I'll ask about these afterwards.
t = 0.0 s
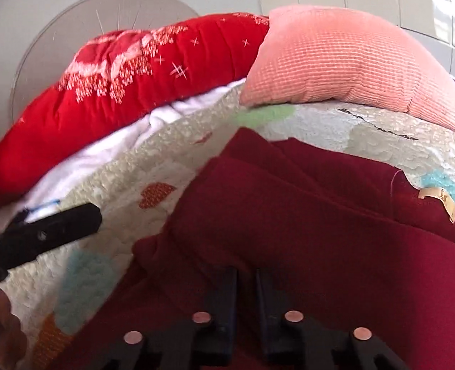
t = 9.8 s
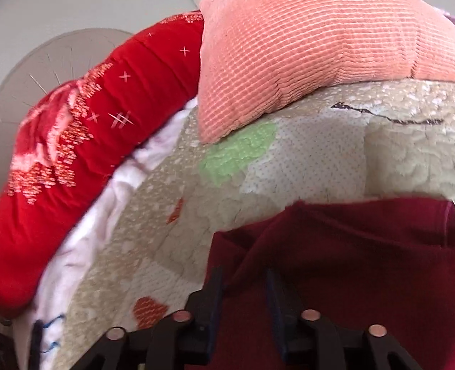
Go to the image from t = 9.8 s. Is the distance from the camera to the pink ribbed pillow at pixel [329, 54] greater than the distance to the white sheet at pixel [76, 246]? no
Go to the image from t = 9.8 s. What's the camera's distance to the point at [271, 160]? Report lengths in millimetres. 200 millimetres
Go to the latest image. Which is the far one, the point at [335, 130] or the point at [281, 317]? the point at [335, 130]
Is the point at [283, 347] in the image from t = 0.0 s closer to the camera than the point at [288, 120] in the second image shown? yes
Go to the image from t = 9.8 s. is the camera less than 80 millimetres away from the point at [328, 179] no
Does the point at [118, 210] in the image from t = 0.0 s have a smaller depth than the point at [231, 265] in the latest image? no
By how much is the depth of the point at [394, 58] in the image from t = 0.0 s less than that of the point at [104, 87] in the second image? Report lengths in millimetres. 94 millimetres
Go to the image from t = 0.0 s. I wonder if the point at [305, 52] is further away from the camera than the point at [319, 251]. yes
